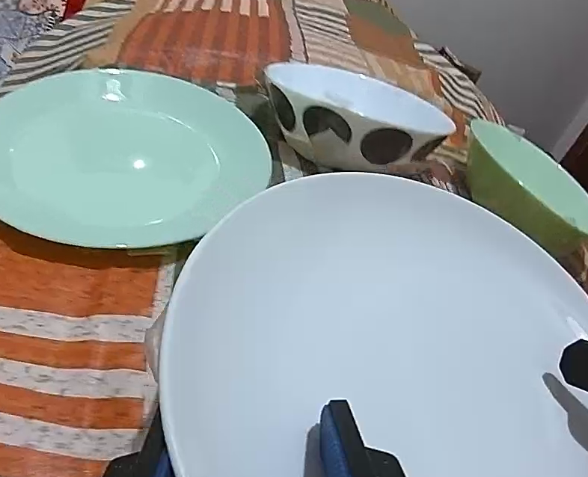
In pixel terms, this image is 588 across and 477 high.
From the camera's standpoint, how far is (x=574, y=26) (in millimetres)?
1725

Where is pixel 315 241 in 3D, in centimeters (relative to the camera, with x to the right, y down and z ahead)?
(0.8, 0.1, 16.4)

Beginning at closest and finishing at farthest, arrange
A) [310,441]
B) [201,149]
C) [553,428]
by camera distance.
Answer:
[310,441] → [553,428] → [201,149]

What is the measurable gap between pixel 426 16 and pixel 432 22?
36mm

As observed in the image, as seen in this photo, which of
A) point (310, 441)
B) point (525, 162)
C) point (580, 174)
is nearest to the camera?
point (310, 441)

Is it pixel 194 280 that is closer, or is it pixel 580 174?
pixel 194 280

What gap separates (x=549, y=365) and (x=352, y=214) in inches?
4.18

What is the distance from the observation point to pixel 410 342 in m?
0.159

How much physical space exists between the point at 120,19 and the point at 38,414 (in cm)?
51.6

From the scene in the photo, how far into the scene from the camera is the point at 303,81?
362mm

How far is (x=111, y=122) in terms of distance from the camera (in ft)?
0.930

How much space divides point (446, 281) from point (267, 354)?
9.0cm

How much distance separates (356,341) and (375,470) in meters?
0.067

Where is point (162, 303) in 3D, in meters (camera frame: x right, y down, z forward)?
(-0.056, 0.027, 0.190)

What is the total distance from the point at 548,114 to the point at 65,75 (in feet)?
8.010

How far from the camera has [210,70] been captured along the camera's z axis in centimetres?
42.6

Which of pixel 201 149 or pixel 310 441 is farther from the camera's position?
pixel 201 149

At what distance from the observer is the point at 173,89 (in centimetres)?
31.8

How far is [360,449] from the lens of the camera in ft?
0.303

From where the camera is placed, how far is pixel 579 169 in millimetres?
2102

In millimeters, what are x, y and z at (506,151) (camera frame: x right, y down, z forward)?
(198, -86, 393)

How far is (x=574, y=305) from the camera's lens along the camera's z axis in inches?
7.22
